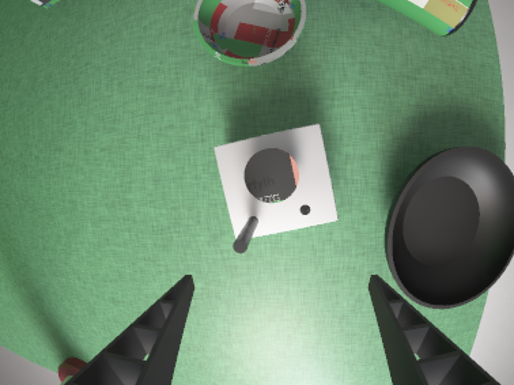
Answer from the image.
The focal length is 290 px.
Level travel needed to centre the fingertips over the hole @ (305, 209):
1.9 centimeters
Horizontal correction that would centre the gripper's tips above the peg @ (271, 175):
3.9 centimeters
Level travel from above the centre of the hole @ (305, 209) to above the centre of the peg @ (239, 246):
3.6 centimeters
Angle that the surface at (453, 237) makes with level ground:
0°
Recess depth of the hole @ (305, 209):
1.3 centimeters
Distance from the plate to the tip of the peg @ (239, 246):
5.2 centimeters
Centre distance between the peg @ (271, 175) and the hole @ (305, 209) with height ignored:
3.2 centimeters
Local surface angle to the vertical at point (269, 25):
90°
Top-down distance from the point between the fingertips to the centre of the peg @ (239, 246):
2.3 centimeters
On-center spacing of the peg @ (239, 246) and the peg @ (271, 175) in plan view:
3.5 centimeters
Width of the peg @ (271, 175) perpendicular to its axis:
3.3 centimeters
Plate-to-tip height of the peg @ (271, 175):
1.8 centimeters
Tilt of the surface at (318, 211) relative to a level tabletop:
0°
